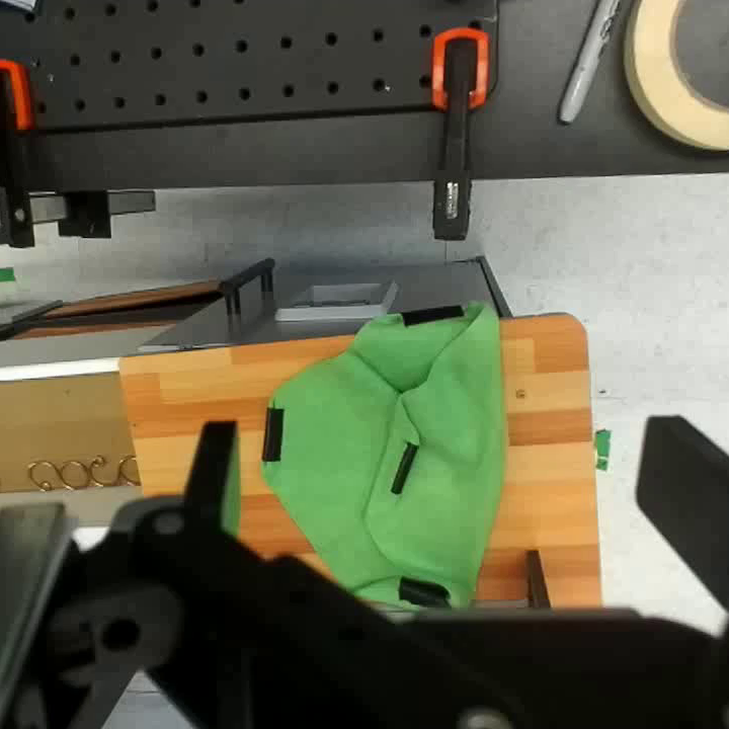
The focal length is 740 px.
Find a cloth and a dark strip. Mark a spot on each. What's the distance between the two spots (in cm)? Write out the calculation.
Cloth: pixel (396, 398), depth: about 59.8 cm
Dark strip: pixel (446, 312), depth: about 59.2 cm
Difference in the image plane: about 7.9 cm
Depth difference = 59.8 - 59.2 = 0.6 cm
Total distance = sqrt(difference in the image plane^2 + depth difference^2) = sqrt(7.9^2 + 0.6^2) = 7.9 cm
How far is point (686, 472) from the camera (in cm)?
14.3
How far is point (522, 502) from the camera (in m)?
0.627
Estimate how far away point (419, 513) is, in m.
0.607
